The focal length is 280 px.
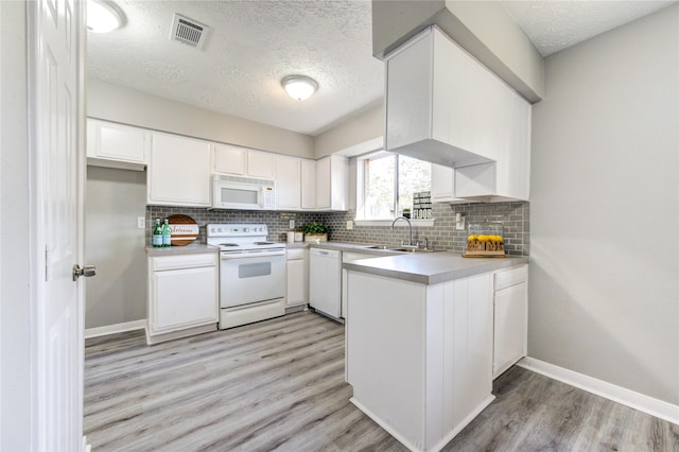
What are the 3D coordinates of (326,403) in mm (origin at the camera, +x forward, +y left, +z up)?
(1759, 84, -1120)

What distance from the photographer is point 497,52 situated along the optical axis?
66.7 inches

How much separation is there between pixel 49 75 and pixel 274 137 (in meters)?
3.17

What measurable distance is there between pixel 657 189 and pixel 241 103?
348 centimetres

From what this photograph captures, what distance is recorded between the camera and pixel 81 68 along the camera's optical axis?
1157 millimetres

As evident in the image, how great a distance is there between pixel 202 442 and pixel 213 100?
2959 millimetres

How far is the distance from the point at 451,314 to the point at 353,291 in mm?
565

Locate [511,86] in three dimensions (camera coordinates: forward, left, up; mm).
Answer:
(2033, -1256, 1016)

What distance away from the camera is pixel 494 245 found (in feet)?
7.31

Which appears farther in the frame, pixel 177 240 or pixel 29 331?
pixel 177 240

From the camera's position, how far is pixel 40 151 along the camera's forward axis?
572 mm

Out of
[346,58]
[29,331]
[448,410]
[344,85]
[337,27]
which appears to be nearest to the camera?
[29,331]

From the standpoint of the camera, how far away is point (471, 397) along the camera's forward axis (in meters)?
1.62

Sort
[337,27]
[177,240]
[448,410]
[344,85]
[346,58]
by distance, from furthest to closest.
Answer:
1. [177,240]
2. [344,85]
3. [346,58]
4. [337,27]
5. [448,410]

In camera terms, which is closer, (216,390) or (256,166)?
(216,390)

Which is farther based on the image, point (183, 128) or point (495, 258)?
point (183, 128)

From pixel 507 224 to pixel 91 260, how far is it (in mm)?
3991

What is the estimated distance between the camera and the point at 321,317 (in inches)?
134

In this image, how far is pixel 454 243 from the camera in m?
2.69

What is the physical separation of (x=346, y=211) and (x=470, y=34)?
2723 millimetres

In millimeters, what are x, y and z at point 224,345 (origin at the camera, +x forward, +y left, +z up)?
(2611, 1077, -1117)

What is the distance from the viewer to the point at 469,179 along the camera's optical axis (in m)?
2.15

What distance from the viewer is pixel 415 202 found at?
3139mm
